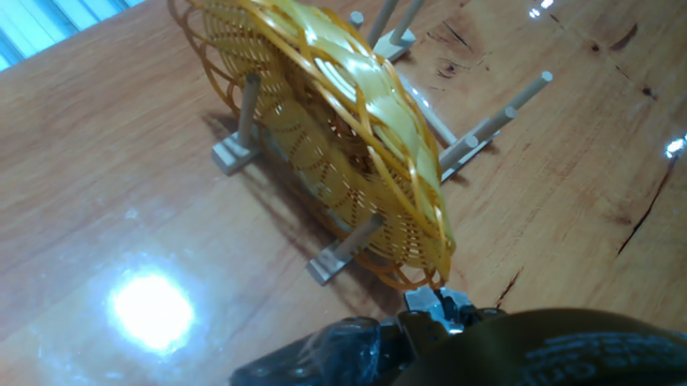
Distance of pixel (259, 313) from the lens? Use a full sentence. -> Along the camera's viewing axis, pixel (259, 313) is 34.8 cm out.
Not the pixel distance, the real one: how far is pixel (261, 168) from pixel (259, 313)? Use a full sentence. -> As the crow flies, pixel (261, 168) to pixel (259, 313) is 11.2 cm.
What distance separates pixel (573, 227) from pixel (648, 277)? Use a full sentence. -> The Euclidean distance from pixel (573, 227) to pixel (648, 277) measures 8.4 cm.
Estimate, in the real 3D scene, the distance from pixel (195, 29) to pixel (283, 225). Use a full sentence. -> In the real scene, pixel (195, 29) and pixel (283, 225) are separated by 18.3 cm, point to point.
Tell me the distance from the camera to pixel (195, 29). Use a full sentence. -> The camera is separated from pixel (195, 29) by 40.8 cm.
Pixel (324, 154): more than 70 cm from the lens or not? -> No.
Depth of pixel (261, 168) from the viewer? Use a full sentence. -> Seen from the camera, pixel (261, 168) lies at a depth of 38.4 cm.
